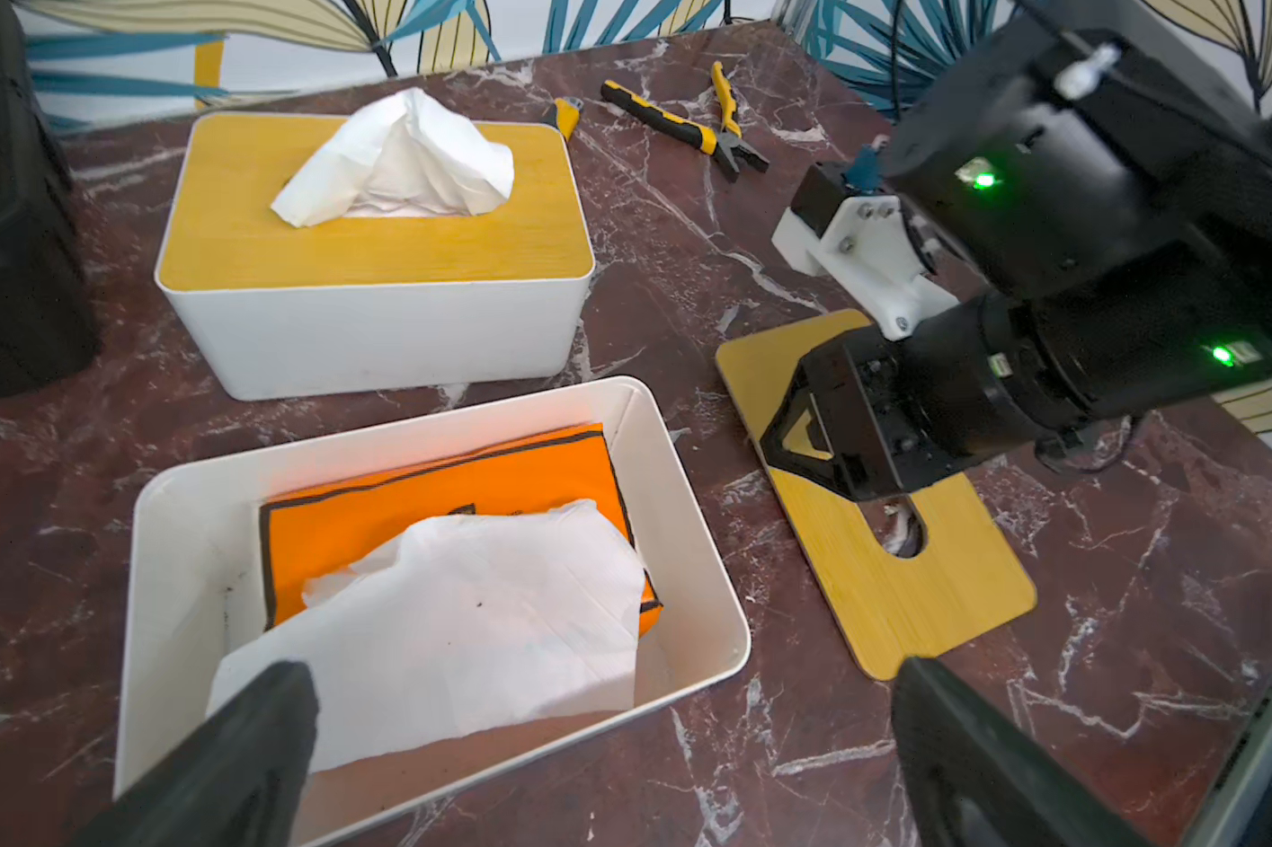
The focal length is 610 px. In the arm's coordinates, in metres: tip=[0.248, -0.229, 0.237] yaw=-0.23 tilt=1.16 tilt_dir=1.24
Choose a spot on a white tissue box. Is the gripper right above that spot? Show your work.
White tissue box: at (199, 537)
Going straight down, the gripper lands at: (489, 801)
Error right in the picture ≈ -0.129 m
Error up in the picture ≈ 0.076 m
Picture right, in the arm's axes = (cos(yaw), sin(yaw)) = (cos(-0.23), sin(-0.23)) = (0.974, -0.228)
Picture up, in the arm's axes = (-sin(yaw), cos(yaw)) = (0.228, 0.974)
Move = error right · picture right + error up · picture up = -0.129 · (0.974, -0.228) + 0.076 · (0.228, 0.974) = (-0.108, 0.103) m
Goal = tip + move = (0.248, -0.229) + (-0.108, 0.103) = (0.140, -0.126) m
Distance to move = √((-0.108)² + 0.103²) = 0.149 m
Lined up (within 0.02 m)? 0.149 ≥ 0.02, so no
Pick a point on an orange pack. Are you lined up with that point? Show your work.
Orange pack: at (324, 526)
Going straight down, the gripper lands at: (489, 801)
Error right in the picture ≈ -0.081 m
Error up in the picture ≈ 0.081 m
Picture right, in the arm's axes = (cos(yaw), sin(yaw)) = (cos(-0.23), sin(-0.23)) = (0.974, -0.228)
Picture up, in the arm's axes = (-sin(yaw), cos(yaw)) = (0.228, 0.974)
Move = error right · picture right + error up · picture up = -0.081 · (0.974, -0.228) + 0.081 · (0.228, 0.974) = (-0.060, 0.097) m
Goal = tip + move = (0.248, -0.229) + (-0.060, 0.097) = (0.188, -0.132) m
Distance to move = √((-0.060)² + 0.097²) = 0.114 m
Lined up (within 0.02 m)? 0.114 ≥ 0.02, so no
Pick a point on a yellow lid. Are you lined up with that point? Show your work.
Yellow lid: at (235, 245)
Going straight down, the gripper lands at: (489, 801)
Error right in the picture ≈ -0.153 m
Error up in the picture ≈ 0.200 m
Picture right, in the arm's axes = (cos(yaw), sin(yaw)) = (cos(-0.23), sin(-0.23)) = (0.974, -0.228)
Picture up, in the arm's axes = (-sin(yaw), cos(yaw)) = (0.228, 0.974)
Move = error right · picture right + error up · picture up = -0.153 · (0.974, -0.228) + 0.200 · (0.228, 0.974) = (-0.103, 0.230) m
Goal = tip + move = (0.248, -0.229) + (-0.103, 0.230) = (0.145, 0.001) m
Distance to move = √((-0.103)² + 0.230²) = 0.252 m
Lined up (within 0.02 m)? 0.252 ≥ 0.02, so no
